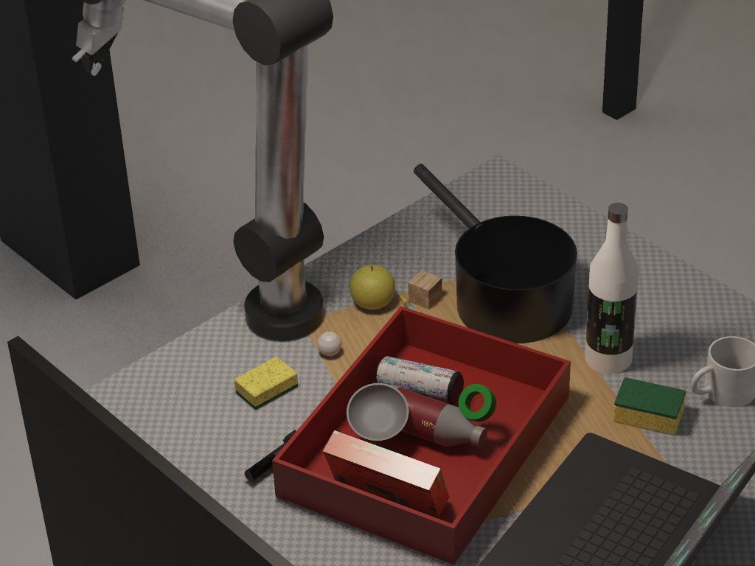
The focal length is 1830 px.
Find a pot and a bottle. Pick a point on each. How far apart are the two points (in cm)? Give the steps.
Pot: pixel (510, 266), depth ≈ 313.1 cm
Bottle: pixel (439, 421), depth ≈ 276.4 cm
Gap in the image plane ≈ 27.4 cm
Depth gap = 313.1 - 276.4 = 36.7 cm
Straight-line distance = √(gap in the image plane² + depth gap²) = √(27.4² + 36.7²) = 45.8 cm
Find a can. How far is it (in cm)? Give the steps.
Position in the image: (421, 379)
Edges: (377, 365), (462, 390)
Apparent size = √((462 - 377)² + (390 - 365)²) = 89 px
Real size ≈ 14.0 cm
Distance = focal length · real size / apparent size = 1830 · 14.0 / 89 = 287.9 cm
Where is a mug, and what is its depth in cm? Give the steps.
Position in the image: (728, 372)
Edges: (722, 337), (722, 404)
Apparent size = 404 - 337 = 67 px
Real size ≈ 10.6 cm
Distance = focal length · real size / apparent size = 1830 · 10.6 / 67 = 289.5 cm
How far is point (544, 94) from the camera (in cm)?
519.9
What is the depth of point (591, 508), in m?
2.68
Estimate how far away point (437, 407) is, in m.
2.78
